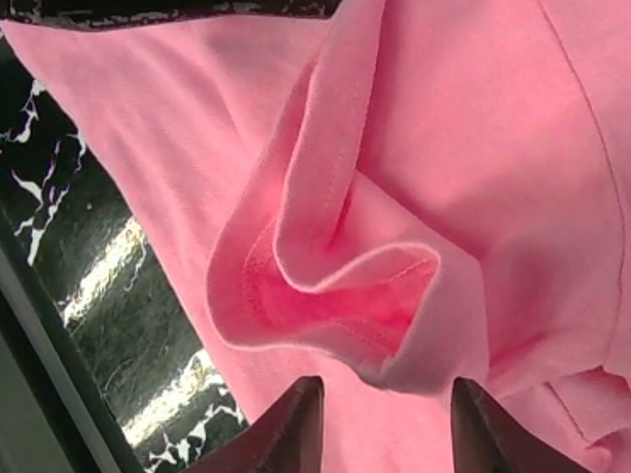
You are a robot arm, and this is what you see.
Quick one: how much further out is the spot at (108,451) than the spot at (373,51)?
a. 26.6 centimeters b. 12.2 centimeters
b.

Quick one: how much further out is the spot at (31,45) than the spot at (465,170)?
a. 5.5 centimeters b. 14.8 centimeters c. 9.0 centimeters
c.

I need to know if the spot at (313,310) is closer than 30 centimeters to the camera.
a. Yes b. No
a.

